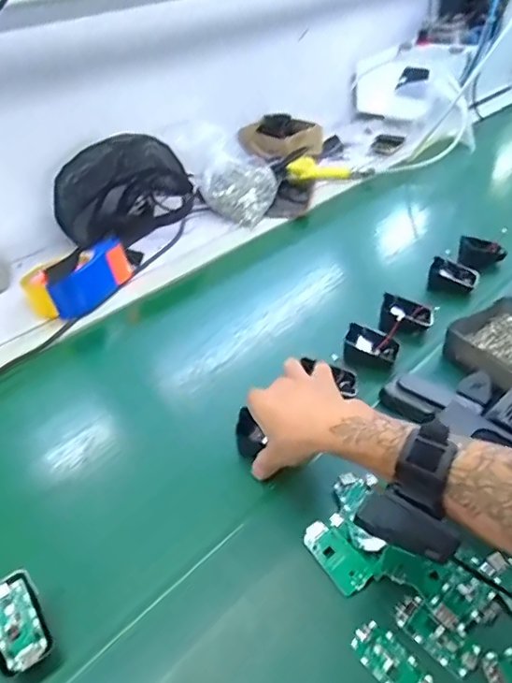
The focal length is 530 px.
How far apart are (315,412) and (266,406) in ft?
0.211

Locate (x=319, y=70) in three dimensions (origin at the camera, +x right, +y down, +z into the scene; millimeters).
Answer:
(160, -684, 1335)

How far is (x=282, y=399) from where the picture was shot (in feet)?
1.542

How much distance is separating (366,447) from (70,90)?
1062 millimetres

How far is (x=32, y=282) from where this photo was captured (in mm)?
786

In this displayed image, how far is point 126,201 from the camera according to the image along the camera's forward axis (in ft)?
3.363

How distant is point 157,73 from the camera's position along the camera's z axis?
1.201 m

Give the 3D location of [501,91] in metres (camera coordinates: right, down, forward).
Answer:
(0.762, -0.777, 1.640)

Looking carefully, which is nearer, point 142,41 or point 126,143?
point 126,143

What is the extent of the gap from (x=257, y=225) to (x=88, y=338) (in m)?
0.367

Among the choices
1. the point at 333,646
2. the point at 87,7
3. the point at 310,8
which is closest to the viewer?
the point at 333,646

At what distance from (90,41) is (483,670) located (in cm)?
125.0

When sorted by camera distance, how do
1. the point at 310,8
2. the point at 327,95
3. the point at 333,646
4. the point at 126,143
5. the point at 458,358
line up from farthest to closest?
the point at 327,95 > the point at 310,8 > the point at 126,143 > the point at 458,358 > the point at 333,646

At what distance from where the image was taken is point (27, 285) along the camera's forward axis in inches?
31.11

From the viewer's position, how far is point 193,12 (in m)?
1.152

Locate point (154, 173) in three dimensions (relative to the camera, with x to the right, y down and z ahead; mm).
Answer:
(-193, -319, 1005)

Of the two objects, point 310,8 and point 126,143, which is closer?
point 126,143

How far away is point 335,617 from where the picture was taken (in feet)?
1.361

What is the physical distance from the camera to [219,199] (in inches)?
39.49

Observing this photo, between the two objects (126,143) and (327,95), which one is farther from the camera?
(327,95)

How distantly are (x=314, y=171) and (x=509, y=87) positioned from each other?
37.04 inches

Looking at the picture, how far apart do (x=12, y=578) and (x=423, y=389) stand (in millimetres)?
429

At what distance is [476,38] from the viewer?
4.543 ft
